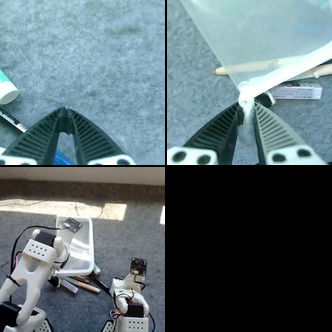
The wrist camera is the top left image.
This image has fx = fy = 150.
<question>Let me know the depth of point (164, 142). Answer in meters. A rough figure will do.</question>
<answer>Maybe 0.13 m.</answer>
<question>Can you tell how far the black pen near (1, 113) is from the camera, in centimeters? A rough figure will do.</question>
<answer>It's 14 cm away.</answer>
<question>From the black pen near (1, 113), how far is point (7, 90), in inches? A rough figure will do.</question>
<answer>Approximately 1 in.</answer>
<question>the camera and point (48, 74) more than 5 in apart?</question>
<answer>Yes</answer>
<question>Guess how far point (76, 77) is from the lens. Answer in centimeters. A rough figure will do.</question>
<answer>Maybe 15 cm.</answer>
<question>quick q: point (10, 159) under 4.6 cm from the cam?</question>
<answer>No</answer>
